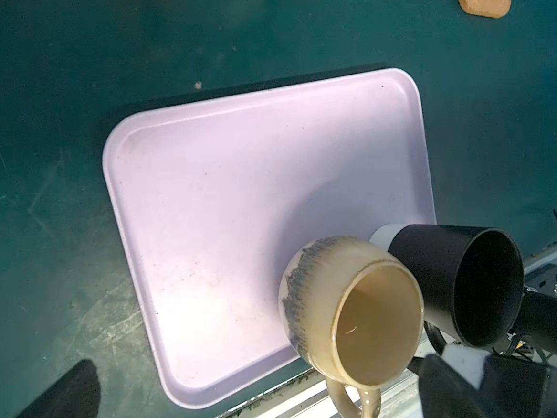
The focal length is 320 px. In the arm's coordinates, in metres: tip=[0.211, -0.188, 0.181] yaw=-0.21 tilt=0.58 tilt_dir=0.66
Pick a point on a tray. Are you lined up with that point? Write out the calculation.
Tray: at (226, 194)
Going straight down, the gripper lands at: (168, 251)
Offset right in the image ≈ 0.047 m
Offset up in the image ≈ 0.041 m
Image right, in the arm's axes = (cos(yaw), sin(yaw)) = (cos(-0.21), sin(-0.21)) = (0.978, -0.208)
Image up, in the arm's axes = (-sin(yaw), cos(yaw)) = (0.208, 0.978)
Move = offset right × image right + offset up × image up = 0.047 × (0.978, -0.208) + 0.041 × (0.208, 0.978) = (0.054, 0.030) m
Target = tip + move = (0.211, -0.188) + (0.054, 0.030) = (0.265, -0.158) m
Length of the move = √(0.054² + 0.030²) = 0.062 m
Lined up (within 0.02 m)? 0.062 ≥ 0.02, so no
